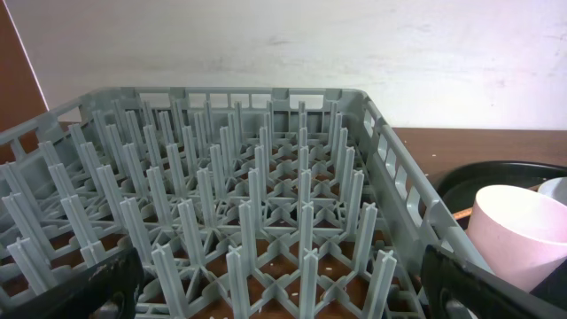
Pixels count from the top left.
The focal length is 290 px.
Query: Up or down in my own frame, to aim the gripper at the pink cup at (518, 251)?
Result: Down.
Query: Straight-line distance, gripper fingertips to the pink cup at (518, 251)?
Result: 9.2 in.
